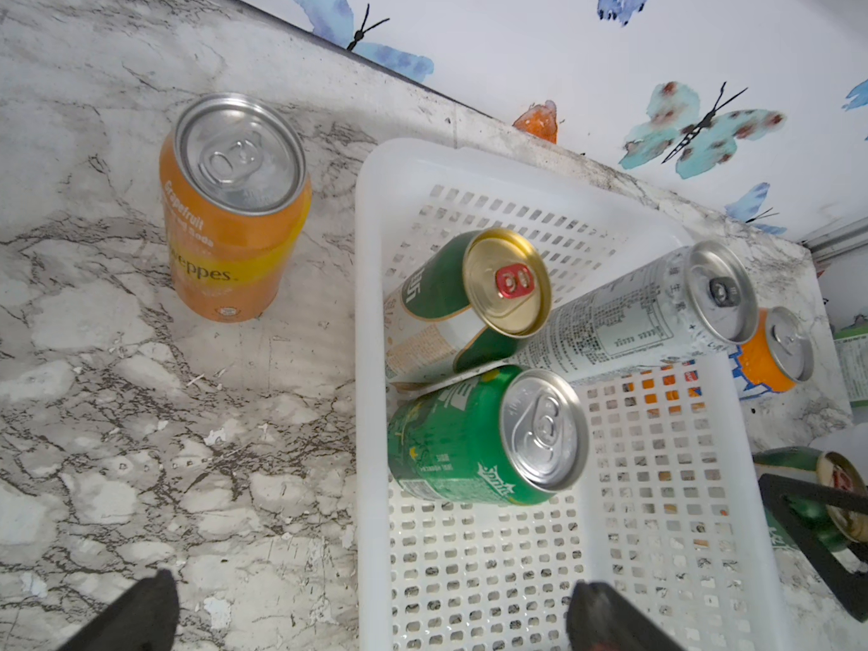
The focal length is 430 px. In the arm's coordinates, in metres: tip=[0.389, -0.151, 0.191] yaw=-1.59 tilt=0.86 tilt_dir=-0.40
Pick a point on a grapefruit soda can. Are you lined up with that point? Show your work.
Grapefruit soda can: at (234, 207)
Going straight down, the gripper lands at: (253, 543)
Gap right in the picture ~ -0.035 m
Gap up in the picture ~ 0.126 m
Picture right, in the arm's axes = (cos(yaw), sin(yaw)) = (cos(-1.59), sin(-1.59)) = (-0.019, -1.000)
Picture up, in the arm's axes = (-sin(yaw), cos(yaw)) = (1.000, -0.019)
Move = gap right * picture right + gap up * picture up = -0.035 * (-0.019, -1.000) + 0.126 * (1.000, -0.019) = (0.127, 0.033) m
New position = tip + move = (0.389, -0.151) + (0.127, 0.033) = (0.516, -0.118) m
Distance to move = sqrt(0.127**2 + 0.033**2) = 0.131 m
Lined up (within 0.02 m)? 0.131 >= 0.02, so no
